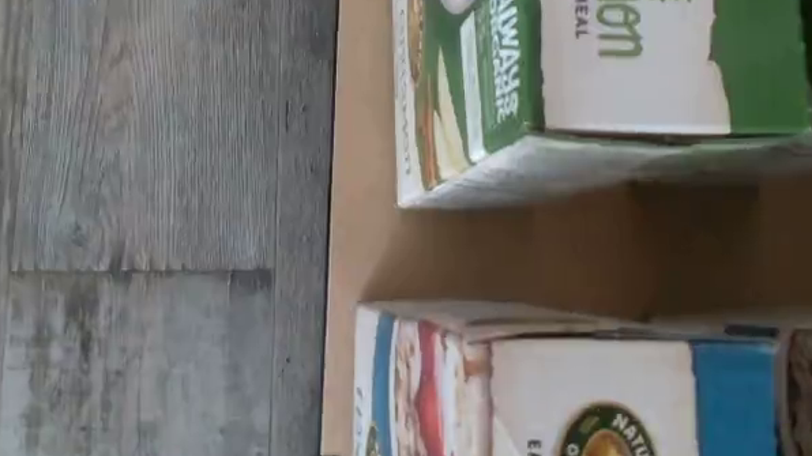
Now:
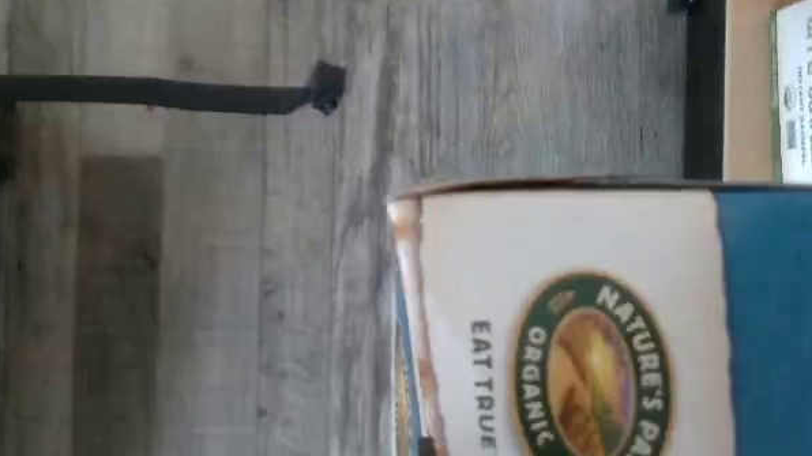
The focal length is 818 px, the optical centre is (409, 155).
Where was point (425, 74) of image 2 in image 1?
[13, 30]
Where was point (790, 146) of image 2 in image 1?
[395, 90]
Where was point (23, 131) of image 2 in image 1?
out of view
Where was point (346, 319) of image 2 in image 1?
out of view
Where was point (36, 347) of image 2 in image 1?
out of view
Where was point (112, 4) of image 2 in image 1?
out of view
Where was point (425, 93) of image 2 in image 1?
[11, 53]
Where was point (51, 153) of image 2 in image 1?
out of view
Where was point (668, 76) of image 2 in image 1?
[322, 40]
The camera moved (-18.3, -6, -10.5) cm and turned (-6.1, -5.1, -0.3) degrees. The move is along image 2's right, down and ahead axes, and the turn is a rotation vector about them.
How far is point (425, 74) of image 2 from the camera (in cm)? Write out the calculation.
Same point in image 1: (13, 30)
Lens distortion: small
Corrected for the turn = (13, 30) rotated by (6.1, 5.1, 0.3) degrees = (93, -56)
Disparity in x = 93 - 425 = -332 px
Pixels from centre = 93 - 409 = -316 px
Depth = (focal length * move right - pixels from centre * move ahead) / disparity = (818 * (-18.3) - (-316) * (-10.5)) / (-332) = (-14969.4 - 3318) / (-332) = -18287.4 / (-332) = 55.1 cm
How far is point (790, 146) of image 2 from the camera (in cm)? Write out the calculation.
Same point in image 1: (395, 90)
Lens distortion: small
Corrected for the turn = (395, 90) rotated by (6.1, 5.1, 0.3) degrees = (469, 1)
Disparity in x = 469 - 790 = -321 px
Pixels from centre = 469 - 409 = 60 px
Depth = (focal length * move right - pixels from centre * move ahead) / disparity = (818 * (-18.3) - 60 * (-10.5)) / (-321) = (-14969.4 - (-630)) / (-321) = -14339.4 / (-321) = 44.7 cm
